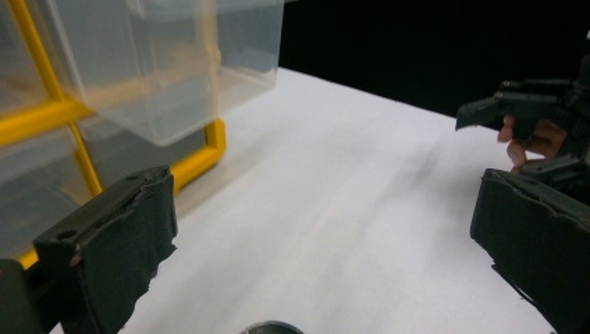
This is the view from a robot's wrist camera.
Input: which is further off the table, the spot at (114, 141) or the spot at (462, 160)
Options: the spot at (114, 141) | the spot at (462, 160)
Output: the spot at (114, 141)
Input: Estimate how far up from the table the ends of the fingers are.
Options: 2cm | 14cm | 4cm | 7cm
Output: 14cm
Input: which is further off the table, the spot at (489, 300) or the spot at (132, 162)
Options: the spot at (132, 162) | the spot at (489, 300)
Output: the spot at (132, 162)
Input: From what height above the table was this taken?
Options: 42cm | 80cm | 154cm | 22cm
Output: 22cm
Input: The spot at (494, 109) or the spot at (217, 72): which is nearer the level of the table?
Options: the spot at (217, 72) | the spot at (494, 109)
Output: the spot at (494, 109)
